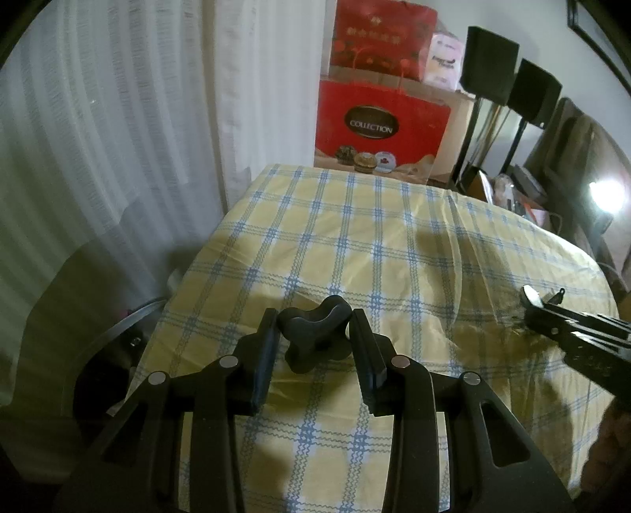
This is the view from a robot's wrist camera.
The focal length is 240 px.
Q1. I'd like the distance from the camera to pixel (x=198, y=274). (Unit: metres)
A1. 0.17 m.

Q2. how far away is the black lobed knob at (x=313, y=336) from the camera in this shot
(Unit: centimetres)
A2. 11 cm.

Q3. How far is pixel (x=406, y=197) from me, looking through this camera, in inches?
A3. 9 in.

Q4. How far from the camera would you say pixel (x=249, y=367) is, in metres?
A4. 0.07 m.

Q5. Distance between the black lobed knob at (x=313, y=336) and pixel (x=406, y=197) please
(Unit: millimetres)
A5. 184 mm.

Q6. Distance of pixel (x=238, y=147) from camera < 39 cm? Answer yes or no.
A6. Yes.

